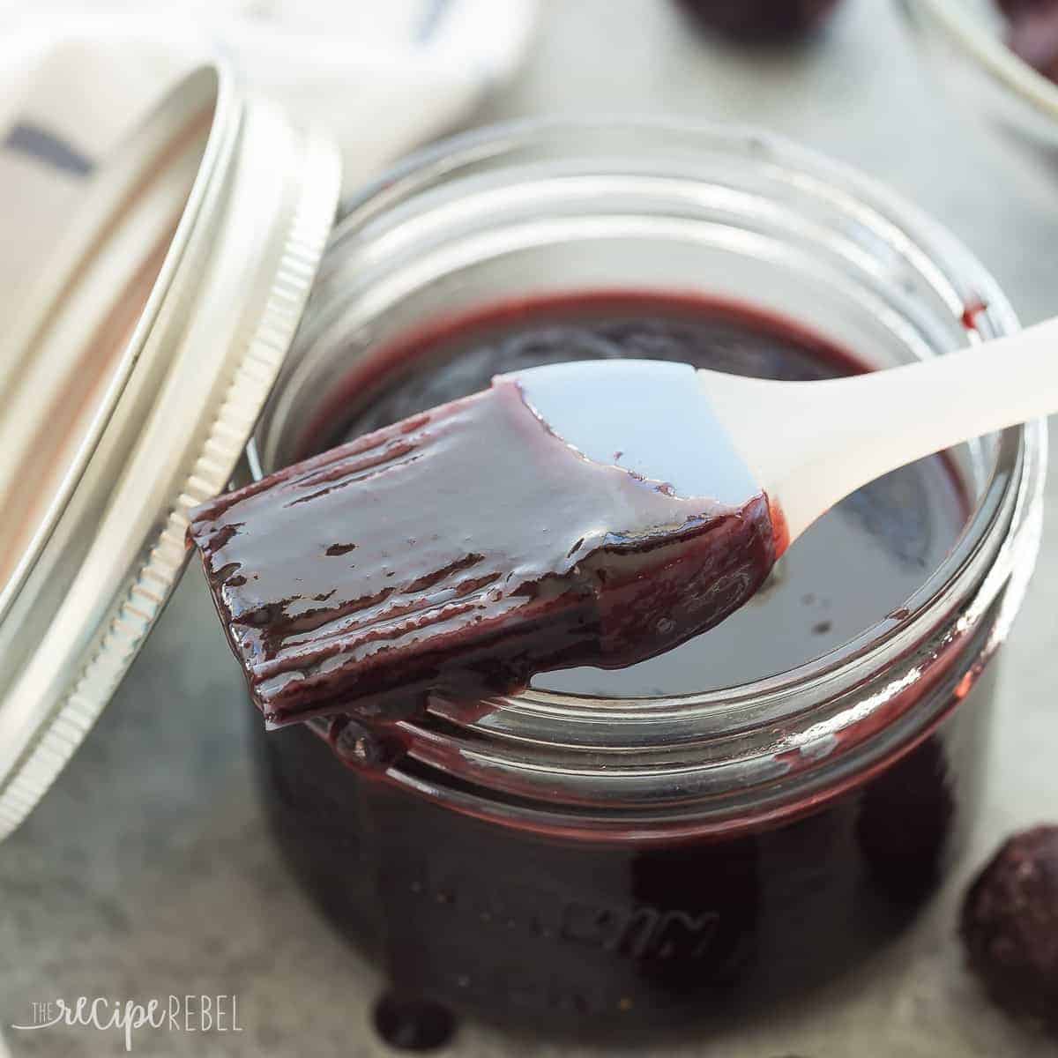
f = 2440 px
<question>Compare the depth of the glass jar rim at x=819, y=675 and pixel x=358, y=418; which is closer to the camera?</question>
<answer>The glass jar rim at x=819, y=675.</answer>
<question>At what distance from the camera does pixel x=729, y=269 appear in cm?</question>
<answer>32.2 centimetres.</answer>
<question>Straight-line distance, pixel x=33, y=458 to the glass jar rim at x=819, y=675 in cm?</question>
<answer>10.8 centimetres.</answer>
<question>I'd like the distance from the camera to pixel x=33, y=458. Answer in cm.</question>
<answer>30.0 centimetres.</answer>
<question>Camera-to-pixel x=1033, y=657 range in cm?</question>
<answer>32.7 centimetres.</answer>
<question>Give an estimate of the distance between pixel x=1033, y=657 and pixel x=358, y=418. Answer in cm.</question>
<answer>9.7 centimetres.</answer>
